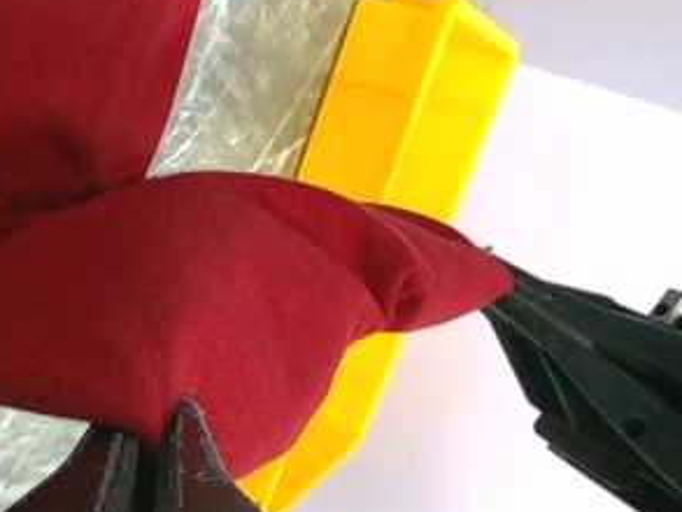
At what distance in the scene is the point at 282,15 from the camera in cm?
48.0

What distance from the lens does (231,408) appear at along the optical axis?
159mm

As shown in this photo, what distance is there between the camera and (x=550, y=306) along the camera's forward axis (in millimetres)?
331

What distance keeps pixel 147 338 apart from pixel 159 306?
0.035ft

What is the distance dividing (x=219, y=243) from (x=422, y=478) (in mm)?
733

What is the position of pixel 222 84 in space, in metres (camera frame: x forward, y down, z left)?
(0.449, -0.084, 0.059)

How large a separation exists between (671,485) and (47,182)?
0.24 m

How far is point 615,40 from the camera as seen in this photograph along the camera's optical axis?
33.46 inches

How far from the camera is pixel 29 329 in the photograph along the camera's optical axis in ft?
0.49

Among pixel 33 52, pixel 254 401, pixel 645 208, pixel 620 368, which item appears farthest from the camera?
pixel 645 208

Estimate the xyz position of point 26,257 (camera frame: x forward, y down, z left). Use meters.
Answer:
(0.172, 0.000, 0.061)

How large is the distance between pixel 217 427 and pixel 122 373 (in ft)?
0.08

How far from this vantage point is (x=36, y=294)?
159 millimetres

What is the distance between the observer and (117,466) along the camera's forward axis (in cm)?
10.5

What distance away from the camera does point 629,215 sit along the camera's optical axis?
0.91 metres

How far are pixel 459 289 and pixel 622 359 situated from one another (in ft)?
0.25

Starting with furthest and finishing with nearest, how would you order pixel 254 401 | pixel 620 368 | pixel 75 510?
pixel 620 368 → pixel 254 401 → pixel 75 510

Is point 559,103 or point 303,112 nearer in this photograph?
point 303,112

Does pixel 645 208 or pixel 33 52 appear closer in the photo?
pixel 33 52

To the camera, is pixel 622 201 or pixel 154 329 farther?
pixel 622 201

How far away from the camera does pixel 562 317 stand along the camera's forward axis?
329mm

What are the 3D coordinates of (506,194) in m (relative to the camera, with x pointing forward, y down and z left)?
(0.938, -0.059, -0.158)

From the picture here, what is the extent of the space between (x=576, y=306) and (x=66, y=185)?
0.19m
